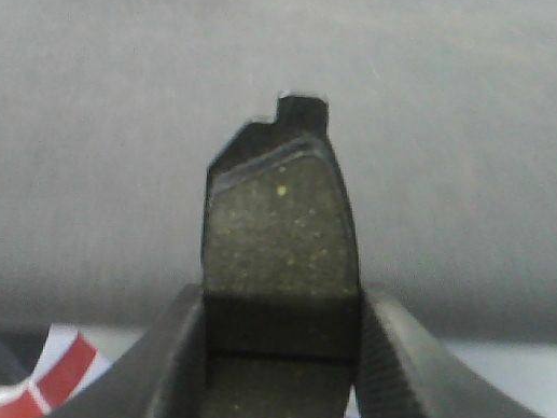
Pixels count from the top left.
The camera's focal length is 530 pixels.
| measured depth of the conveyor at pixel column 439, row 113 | 0.487 m |
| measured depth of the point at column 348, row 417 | 0.150 m |
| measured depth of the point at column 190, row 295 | 0.116 m |
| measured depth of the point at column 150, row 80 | 0.525 m |
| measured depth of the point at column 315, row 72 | 0.535 m |
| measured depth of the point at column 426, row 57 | 0.555 m |
